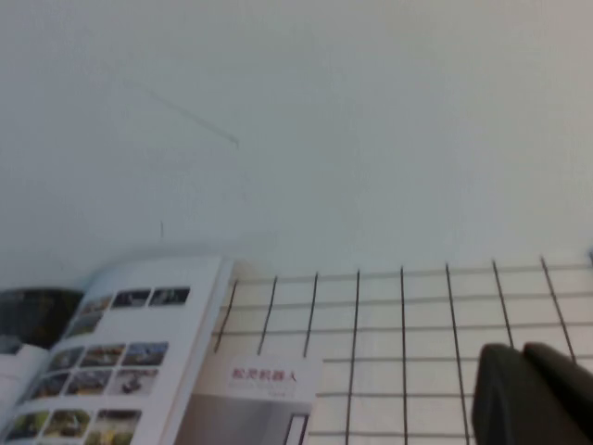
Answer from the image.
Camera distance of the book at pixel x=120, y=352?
about 21.2 in
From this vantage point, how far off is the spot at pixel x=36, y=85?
about 20.8 in
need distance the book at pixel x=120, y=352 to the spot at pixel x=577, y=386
about 19.6 in
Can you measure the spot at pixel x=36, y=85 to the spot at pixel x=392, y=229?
about 14.8 in
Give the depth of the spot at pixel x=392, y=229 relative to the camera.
about 23.5 in
